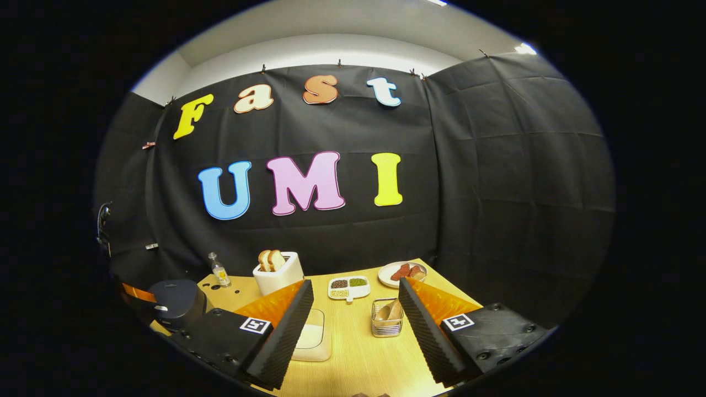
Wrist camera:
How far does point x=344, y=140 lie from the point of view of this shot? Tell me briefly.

Point x=344, y=140 has a depth from the camera of 856 millimetres.

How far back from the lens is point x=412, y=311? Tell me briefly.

The distance between the lens and point x=412, y=311 is 95 millimetres.

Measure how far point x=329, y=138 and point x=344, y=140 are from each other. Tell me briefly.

Straight-line distance, point x=329, y=138 to point x=344, y=140: 79 millimetres.

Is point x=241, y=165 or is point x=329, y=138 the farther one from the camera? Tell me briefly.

Of the pair point x=241, y=165 and point x=329, y=138, the one farther out is point x=329, y=138.

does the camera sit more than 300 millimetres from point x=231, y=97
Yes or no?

Yes

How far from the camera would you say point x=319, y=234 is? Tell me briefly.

From where the picture was taken, point x=319, y=234 is about 829 millimetres away.

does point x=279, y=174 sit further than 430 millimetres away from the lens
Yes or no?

Yes

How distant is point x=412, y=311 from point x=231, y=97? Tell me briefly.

Taking depth into account, point x=231, y=97 and point x=412, y=311 are 1177 millimetres apart.

